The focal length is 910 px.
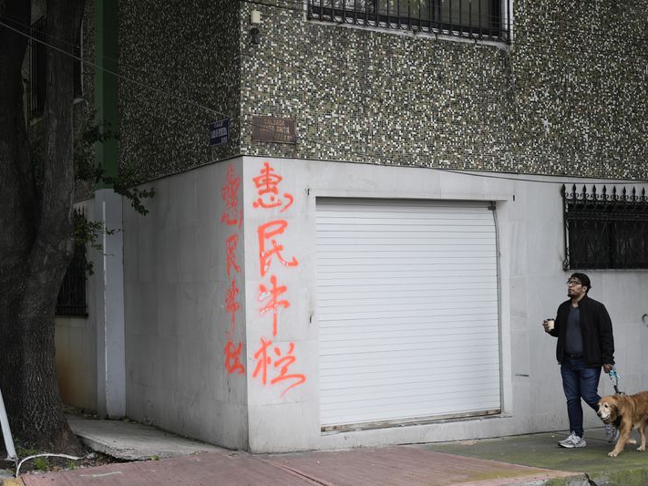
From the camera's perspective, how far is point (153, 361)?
11988 mm

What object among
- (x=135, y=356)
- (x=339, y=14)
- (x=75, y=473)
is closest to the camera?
(x=75, y=473)

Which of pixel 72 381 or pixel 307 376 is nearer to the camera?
pixel 307 376

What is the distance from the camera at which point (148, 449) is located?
9774 mm

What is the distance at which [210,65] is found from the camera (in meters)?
10.6

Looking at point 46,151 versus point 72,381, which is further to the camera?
point 72,381

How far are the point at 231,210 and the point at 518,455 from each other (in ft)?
13.4

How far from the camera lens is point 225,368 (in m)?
10.2

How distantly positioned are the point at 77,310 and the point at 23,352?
4224mm

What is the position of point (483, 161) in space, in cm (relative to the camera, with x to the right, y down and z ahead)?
(199, -101, 1141)

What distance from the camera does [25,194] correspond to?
33.6ft

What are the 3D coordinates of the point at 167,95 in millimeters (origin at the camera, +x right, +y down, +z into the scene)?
(-1999, -1883, 11681)

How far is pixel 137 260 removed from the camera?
41.1 feet

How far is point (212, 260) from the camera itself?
1053cm

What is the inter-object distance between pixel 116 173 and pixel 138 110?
1.13 metres

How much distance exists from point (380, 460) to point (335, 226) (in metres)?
2.72

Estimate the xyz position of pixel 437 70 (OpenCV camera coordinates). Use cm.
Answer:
(138, -211, 1117)

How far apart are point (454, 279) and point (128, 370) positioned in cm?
476

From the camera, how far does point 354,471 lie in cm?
893

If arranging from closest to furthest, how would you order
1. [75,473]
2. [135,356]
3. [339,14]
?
[75,473]
[339,14]
[135,356]

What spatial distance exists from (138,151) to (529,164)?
521cm

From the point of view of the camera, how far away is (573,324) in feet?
33.5

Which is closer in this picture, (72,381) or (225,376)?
(225,376)
